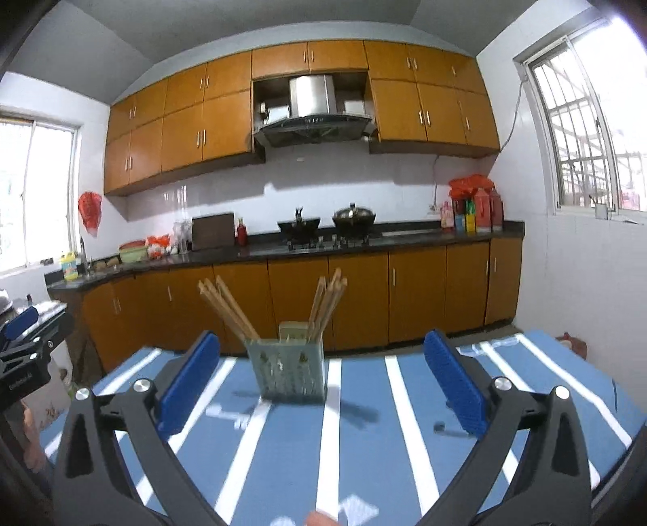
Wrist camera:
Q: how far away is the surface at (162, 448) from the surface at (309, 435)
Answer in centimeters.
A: 38.3 centimeters
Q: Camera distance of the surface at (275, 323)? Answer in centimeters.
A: 162.7 centimeters
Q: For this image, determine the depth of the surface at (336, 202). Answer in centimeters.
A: 203.6 centimeters
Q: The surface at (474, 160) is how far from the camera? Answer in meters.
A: 1.938 meters
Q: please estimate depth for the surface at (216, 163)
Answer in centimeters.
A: 175.9 centimeters
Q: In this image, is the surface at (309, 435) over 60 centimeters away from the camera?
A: no
